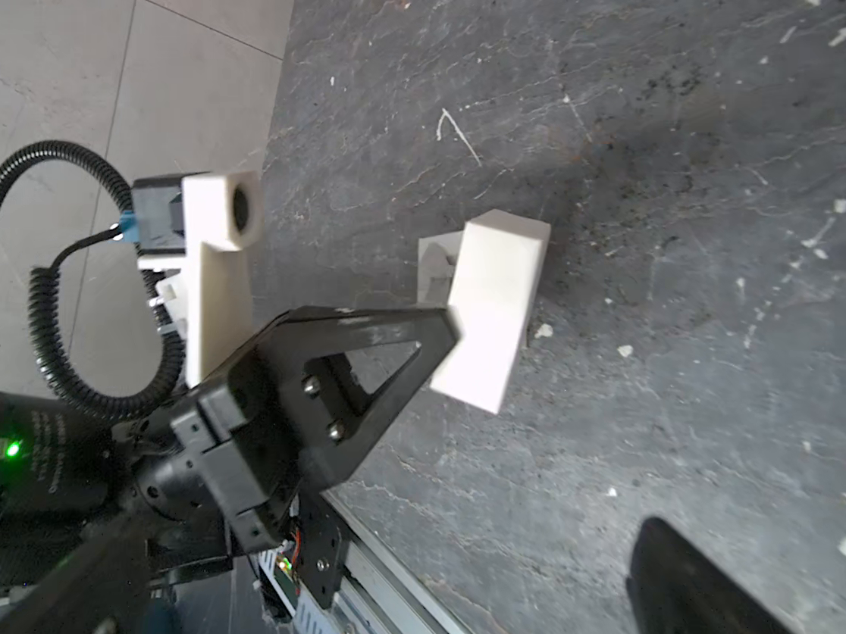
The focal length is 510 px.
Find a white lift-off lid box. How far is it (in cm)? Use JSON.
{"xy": [506, 242], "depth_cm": 20.3}
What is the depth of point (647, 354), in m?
0.276
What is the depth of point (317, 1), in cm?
64.5
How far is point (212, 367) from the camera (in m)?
0.209
